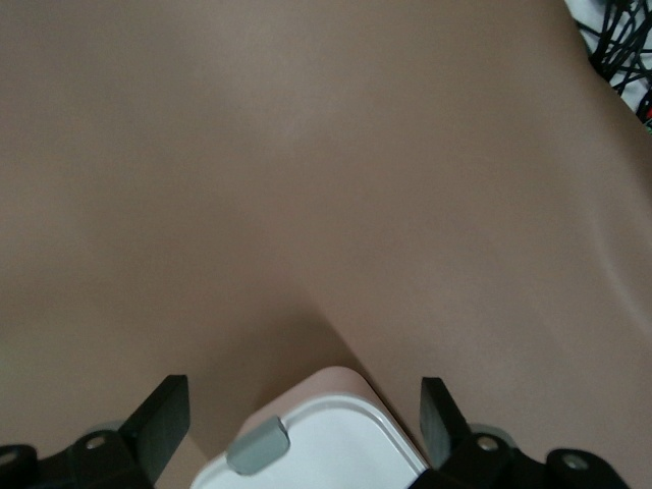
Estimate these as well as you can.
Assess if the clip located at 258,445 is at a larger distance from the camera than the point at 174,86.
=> no
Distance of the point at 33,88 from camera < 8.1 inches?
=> no
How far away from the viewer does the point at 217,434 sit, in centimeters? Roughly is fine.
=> 55
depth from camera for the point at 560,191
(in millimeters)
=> 499
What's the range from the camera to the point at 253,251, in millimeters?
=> 518
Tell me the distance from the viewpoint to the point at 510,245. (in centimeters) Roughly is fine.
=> 51
